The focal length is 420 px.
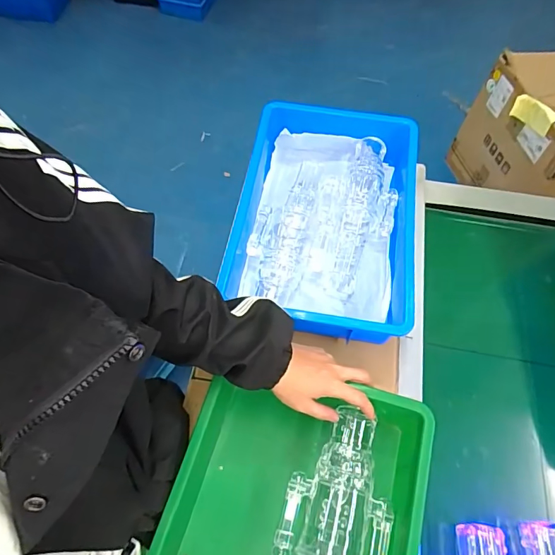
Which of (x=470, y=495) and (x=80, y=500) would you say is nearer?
(x=80, y=500)

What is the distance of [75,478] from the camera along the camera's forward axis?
238 mm

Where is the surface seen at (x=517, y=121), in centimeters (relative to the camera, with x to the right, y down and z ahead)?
(63.2, -41.1, 110.0)

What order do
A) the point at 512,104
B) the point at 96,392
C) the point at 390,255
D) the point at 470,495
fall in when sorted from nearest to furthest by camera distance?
the point at 96,392
the point at 470,495
the point at 390,255
the point at 512,104

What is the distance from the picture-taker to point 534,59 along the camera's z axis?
114.4cm

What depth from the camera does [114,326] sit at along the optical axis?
0.209 metres

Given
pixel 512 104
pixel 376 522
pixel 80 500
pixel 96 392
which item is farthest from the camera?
pixel 512 104

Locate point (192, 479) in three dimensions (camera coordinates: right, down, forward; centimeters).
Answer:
(-11.4, 27.1, 56.1)

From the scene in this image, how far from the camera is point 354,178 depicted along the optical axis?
73.7 cm

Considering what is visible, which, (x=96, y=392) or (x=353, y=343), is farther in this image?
(x=353, y=343)

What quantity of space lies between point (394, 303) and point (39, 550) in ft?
1.736

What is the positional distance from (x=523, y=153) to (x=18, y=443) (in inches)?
48.66

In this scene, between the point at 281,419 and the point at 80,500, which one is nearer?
the point at 80,500

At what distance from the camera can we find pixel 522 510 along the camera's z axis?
21.61 inches

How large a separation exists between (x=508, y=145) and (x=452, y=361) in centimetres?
78.7

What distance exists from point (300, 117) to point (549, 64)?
2.808ft

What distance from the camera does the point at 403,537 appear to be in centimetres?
49.5

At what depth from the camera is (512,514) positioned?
553 mm

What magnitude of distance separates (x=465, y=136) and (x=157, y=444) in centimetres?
126.5

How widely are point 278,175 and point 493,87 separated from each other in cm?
79.8

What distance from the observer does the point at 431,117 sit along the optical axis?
217.1 cm

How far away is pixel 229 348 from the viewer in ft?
1.556

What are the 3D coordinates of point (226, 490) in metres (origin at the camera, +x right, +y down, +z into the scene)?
(-0.068, 0.284, 0.557)
